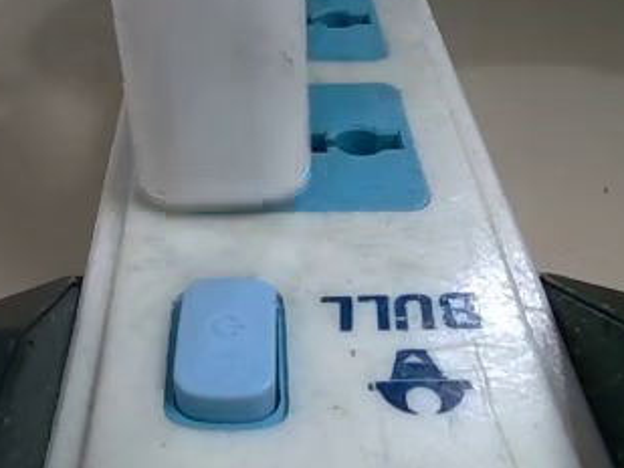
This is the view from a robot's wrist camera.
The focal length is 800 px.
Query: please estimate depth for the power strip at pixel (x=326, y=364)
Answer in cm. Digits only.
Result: 8.7
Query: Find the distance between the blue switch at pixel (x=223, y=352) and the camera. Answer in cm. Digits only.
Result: 8.5
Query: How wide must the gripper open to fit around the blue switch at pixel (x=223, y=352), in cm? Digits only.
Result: 1.2
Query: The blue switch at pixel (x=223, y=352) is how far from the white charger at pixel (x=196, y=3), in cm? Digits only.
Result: 3.7
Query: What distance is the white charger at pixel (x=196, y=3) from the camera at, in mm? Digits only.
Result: 84
